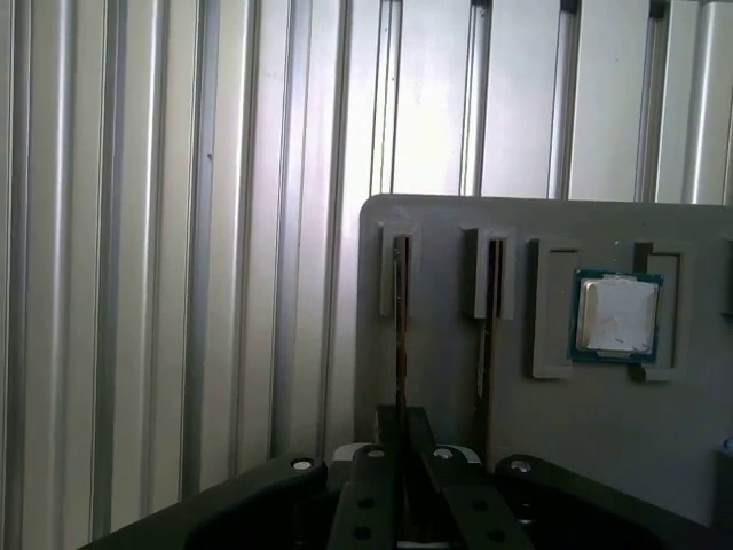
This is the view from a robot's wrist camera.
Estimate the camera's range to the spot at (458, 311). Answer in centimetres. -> 18.9 centimetres.
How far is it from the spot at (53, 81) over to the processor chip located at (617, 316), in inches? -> 10.1 inches.
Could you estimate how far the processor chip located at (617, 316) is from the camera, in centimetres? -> 18.0 centimetres.
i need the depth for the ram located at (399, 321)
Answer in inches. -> 7.1 inches.
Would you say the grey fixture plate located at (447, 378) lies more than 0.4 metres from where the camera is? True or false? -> False.
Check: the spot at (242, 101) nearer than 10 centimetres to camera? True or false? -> False.
